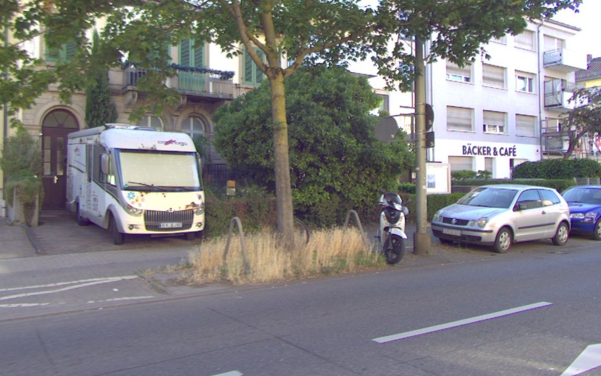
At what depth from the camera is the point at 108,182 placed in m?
10.8

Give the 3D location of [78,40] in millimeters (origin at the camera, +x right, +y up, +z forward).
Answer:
(-4268, 2718, 8617)

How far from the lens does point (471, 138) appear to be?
3000 centimetres

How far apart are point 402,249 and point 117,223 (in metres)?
6.26

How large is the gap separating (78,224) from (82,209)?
41cm

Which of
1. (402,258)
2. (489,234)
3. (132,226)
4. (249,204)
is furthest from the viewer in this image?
(249,204)

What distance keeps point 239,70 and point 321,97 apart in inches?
304

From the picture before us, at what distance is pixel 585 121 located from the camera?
87.1ft

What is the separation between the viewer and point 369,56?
1008 centimetres

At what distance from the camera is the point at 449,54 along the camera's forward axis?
10.0 meters

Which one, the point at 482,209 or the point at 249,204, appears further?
the point at 249,204

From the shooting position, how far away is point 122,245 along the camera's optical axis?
1017 cm

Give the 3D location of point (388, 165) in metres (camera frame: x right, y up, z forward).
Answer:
(2.64, 0.68, 14.82)

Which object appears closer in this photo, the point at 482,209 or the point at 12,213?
the point at 482,209

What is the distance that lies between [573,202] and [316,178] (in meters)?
7.16

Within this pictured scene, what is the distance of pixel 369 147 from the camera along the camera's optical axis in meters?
13.4

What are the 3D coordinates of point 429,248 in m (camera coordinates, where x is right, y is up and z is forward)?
(2.76, -1.24, 10.74)

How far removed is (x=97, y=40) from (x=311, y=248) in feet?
15.6

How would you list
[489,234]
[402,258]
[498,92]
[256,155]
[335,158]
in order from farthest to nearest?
1. [498,92]
2. [335,158]
3. [256,155]
4. [489,234]
5. [402,258]

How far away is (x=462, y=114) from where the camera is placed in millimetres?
29713

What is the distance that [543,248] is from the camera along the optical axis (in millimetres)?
11430

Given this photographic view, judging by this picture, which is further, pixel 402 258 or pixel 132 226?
pixel 132 226

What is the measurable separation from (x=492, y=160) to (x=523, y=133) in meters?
3.88
